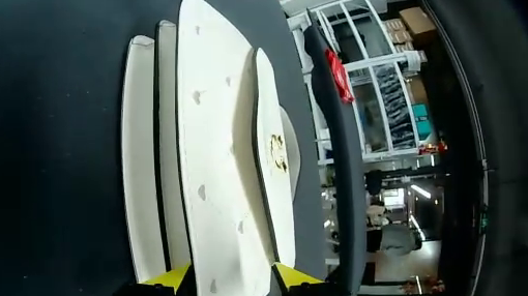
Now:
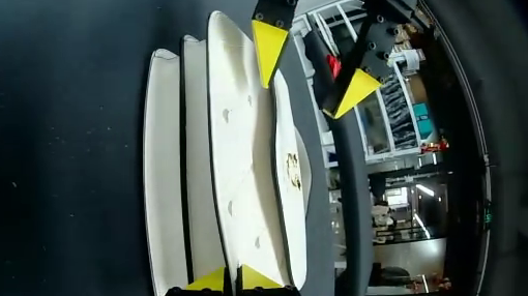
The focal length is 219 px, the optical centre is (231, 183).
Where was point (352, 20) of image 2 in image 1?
[355, 19]
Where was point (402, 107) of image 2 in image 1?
[401, 107]
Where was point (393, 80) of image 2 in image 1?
[394, 80]
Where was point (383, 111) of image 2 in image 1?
[382, 110]
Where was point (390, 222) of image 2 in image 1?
[386, 222]
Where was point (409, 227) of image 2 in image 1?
[404, 228]
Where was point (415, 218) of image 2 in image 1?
[411, 220]
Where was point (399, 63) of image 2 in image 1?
[400, 63]
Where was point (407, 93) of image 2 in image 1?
[407, 94]
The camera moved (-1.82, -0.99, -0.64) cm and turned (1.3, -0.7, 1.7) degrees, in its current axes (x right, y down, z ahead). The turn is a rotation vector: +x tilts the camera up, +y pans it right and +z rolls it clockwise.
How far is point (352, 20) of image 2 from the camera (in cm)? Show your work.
Match in image 1: (355, 19)
Lens distortion: too large to triangulate
Depth by eye ≈ 229.2 cm
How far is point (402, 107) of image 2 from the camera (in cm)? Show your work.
Match in image 1: (401, 107)
Lens distortion: too large to triangulate
Depth by eye ≈ 185.7 cm
